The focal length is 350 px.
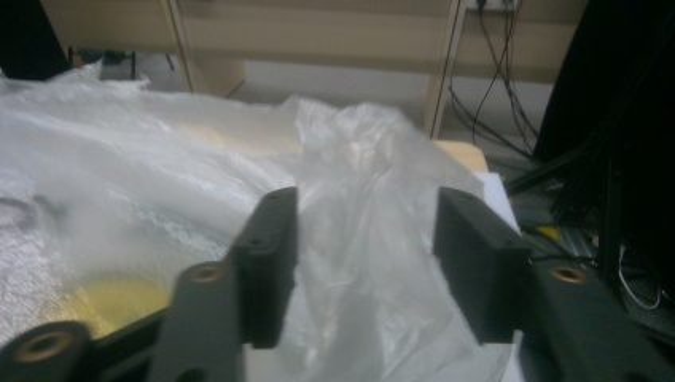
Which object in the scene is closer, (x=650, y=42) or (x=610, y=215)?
(x=650, y=42)

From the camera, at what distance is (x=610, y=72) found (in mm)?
998

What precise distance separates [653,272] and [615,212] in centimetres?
19.6

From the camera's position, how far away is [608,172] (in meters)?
1.055

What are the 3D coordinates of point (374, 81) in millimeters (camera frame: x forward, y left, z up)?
(2319, -253, 732)

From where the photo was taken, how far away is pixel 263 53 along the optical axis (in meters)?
1.580

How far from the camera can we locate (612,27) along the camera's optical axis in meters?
0.936

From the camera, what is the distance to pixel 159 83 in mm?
2190

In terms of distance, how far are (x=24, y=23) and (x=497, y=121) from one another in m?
1.930

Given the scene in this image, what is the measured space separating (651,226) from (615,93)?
40.8 centimetres

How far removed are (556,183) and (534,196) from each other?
0.089 metres

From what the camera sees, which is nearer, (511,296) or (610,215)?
(511,296)

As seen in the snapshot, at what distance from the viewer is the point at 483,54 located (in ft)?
4.600

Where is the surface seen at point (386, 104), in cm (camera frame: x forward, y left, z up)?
(205.9, -29.1, 51.7)

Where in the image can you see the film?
(366, 159)

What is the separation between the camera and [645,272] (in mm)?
1040

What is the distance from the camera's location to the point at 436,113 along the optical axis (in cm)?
163.1

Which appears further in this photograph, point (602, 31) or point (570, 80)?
point (570, 80)
